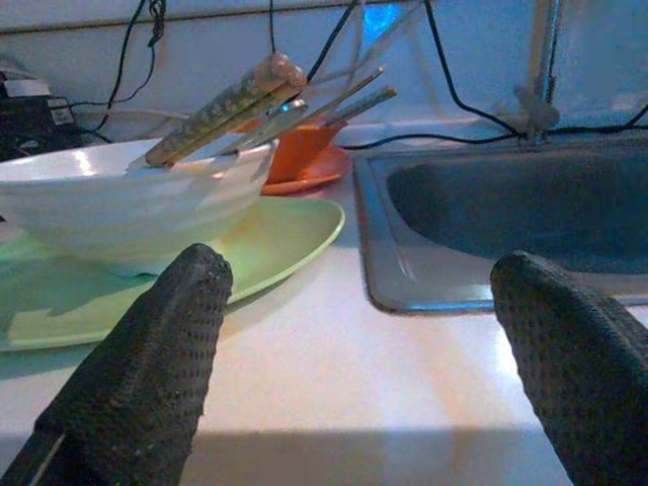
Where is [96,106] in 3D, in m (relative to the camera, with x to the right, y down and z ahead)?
(-0.358, -0.215, 0.626)

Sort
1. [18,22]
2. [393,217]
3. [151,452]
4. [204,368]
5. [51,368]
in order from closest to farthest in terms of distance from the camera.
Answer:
[151,452] → [204,368] → [51,368] → [393,217] → [18,22]

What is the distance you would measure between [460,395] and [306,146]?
330 mm

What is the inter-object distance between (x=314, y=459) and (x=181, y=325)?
0.313 ft

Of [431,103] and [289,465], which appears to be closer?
[289,465]

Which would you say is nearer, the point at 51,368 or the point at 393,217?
the point at 51,368

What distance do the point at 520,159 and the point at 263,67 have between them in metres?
0.515

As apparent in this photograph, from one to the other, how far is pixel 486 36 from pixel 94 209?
58.2 centimetres

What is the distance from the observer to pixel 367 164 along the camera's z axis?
52.6cm

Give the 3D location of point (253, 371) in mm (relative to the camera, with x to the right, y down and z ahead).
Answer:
(-31, 52, 169)

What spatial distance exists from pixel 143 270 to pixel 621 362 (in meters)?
0.234

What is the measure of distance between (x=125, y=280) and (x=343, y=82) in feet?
1.536

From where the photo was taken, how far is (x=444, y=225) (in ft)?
1.865

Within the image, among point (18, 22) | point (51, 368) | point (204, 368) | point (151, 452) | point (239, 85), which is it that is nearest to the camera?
point (151, 452)

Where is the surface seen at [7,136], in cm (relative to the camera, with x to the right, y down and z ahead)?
(-42.9, -14.7, 54.2)

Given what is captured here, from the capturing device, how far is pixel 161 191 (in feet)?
0.619

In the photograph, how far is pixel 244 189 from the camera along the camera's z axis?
22.7 centimetres

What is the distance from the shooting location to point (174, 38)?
1.928ft

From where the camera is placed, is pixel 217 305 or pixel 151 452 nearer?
pixel 151 452

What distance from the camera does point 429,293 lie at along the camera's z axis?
0.209 m

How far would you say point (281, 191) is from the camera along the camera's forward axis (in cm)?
42.8

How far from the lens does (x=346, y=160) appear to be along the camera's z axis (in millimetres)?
500

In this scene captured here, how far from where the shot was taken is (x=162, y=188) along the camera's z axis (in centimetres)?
18.8
